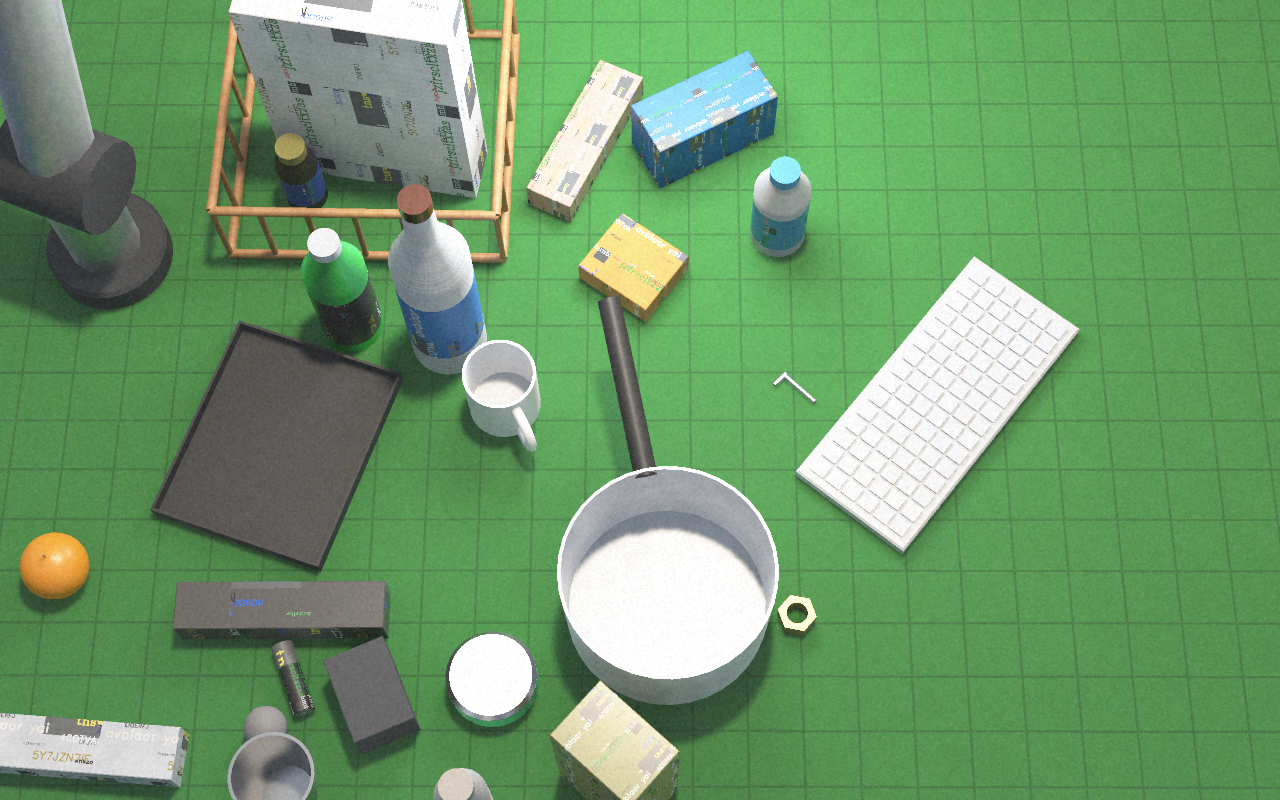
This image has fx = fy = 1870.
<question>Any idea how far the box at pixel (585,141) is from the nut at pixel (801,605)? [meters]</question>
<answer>0.54 m or so.</answer>
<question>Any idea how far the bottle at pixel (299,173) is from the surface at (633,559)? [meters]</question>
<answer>0.52 m or so.</answer>
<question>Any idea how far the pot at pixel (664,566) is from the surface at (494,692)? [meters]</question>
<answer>0.21 m or so.</answer>
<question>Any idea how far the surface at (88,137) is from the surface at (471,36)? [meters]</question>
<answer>0.47 m or so.</answer>
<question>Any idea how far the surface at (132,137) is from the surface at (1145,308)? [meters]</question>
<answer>1.07 m or so.</answer>
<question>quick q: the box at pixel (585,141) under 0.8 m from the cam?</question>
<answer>No</answer>
